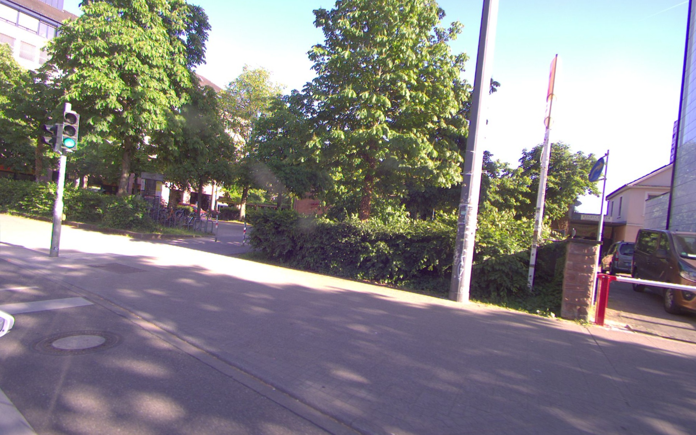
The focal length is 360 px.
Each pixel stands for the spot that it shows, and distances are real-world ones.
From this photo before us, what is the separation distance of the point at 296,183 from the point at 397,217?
14.0 m

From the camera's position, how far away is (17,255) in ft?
28.1

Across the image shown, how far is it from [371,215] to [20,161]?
24.7m

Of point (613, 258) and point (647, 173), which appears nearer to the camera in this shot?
point (613, 258)

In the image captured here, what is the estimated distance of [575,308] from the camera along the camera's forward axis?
7.09 m

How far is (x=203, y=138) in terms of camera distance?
1798 centimetres

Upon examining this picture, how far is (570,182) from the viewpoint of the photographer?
30760mm

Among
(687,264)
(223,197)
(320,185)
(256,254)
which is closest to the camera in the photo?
(687,264)

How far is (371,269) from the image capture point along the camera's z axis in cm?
934

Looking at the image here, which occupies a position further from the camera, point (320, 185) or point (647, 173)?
point (647, 173)

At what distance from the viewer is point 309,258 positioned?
33.4 ft

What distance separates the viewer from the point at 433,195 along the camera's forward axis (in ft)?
63.2

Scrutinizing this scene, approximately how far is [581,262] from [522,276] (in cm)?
217

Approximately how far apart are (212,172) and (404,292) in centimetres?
2316

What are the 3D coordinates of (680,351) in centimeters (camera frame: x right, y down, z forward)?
(529, 191, 571)

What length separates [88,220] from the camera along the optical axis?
51.2 feet

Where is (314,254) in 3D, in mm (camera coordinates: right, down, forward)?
(-998, 740, 10169)

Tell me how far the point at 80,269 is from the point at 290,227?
499 centimetres

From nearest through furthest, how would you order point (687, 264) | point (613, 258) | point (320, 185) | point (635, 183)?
point (687, 264) < point (613, 258) < point (320, 185) < point (635, 183)

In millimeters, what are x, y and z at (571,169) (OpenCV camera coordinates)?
(20308, -5094, 32727)

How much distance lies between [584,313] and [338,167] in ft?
28.4

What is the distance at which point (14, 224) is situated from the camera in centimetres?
1448

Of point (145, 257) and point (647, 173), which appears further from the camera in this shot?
point (647, 173)
